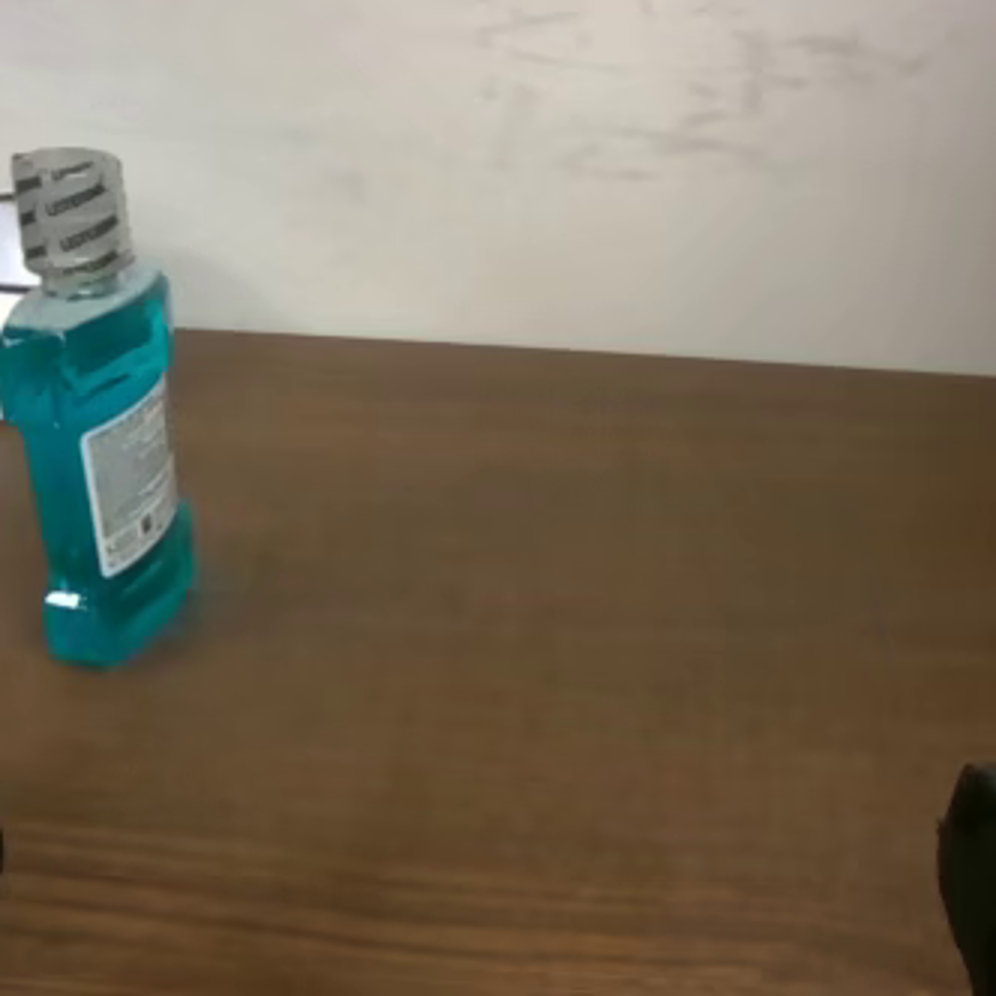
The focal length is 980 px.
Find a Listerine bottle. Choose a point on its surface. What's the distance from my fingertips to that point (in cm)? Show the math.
Where the fingertips would meet: pixel (463, 810), depth ≈ 9.5 cm
Listerine bottle: pixel (85, 349), depth ≈ 29.8 cm
Ahead = object depth − fingertip depth = 29.8 − 9.5 = 20.3 cm
Right of the fingertips ≈ -11.6 cm
Down from the fingertips ≈ -6.6 cm
Total distance = √(ahead² + right² + down²) = √(20.3² + (-11.6)² + (-6.6)²) = 24.3 cm
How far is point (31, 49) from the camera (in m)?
0.56
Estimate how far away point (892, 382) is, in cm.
62.3
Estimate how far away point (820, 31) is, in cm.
54.0
